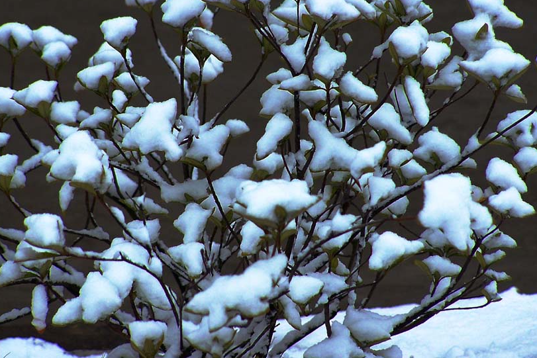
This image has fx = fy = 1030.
Question: Based on this photo, what's the distance between the clump of snow near x=239, y=293 and the spot at x=287, y=198?
Answer: 0.17 m

Question: Estimate depth: the clump of snow near x=239, y=293.
Answer: 1.61 m

Question: Which is closest to the camera between the spot at x=101, y=73 and the spot at x=287, y=198?
Answer: The spot at x=287, y=198

Question: How much is the distance from the spot at x=436, y=197 to the spot at x=101, y=73?
Answer: 0.71 m

Question: Where along the depth axis is the spot at x=436, y=197, counting from the camera?
Answer: 1.70 m

